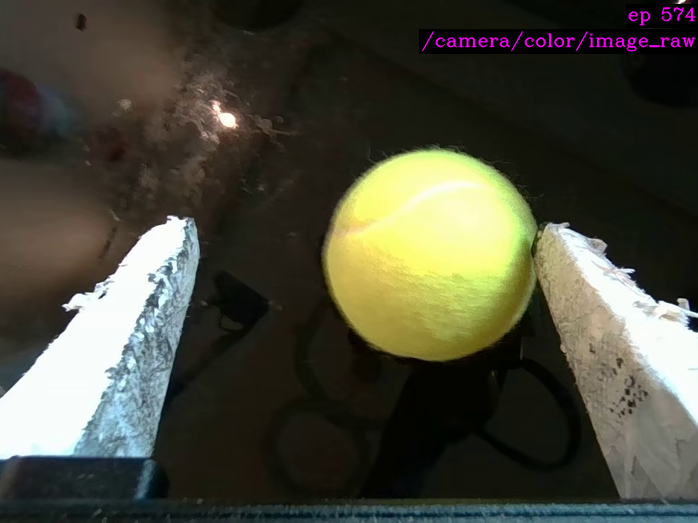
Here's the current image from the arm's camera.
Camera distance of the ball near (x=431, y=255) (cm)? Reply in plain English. Depth: 12.7 cm.
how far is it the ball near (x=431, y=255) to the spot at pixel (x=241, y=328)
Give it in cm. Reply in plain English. Roughly 11.3 cm.
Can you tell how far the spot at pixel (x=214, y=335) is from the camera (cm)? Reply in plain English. Estimated at 21.1 cm.
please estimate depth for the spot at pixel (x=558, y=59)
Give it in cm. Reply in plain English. 18.5 cm or so.
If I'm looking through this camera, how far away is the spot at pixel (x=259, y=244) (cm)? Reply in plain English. The spot at pixel (x=259, y=244) sits about 20.7 cm away.
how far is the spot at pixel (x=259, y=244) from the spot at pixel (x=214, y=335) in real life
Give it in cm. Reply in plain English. 4.7 cm or so.
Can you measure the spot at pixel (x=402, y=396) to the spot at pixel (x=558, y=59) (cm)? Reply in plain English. My estimate is 14.8 cm.
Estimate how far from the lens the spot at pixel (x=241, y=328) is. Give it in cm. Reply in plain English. Close to 20.9 cm.
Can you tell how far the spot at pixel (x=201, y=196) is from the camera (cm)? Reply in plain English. Somewhere near 21.3 cm.
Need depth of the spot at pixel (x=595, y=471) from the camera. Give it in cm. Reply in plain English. The camera is 18.0 cm from the spot at pixel (x=595, y=471).
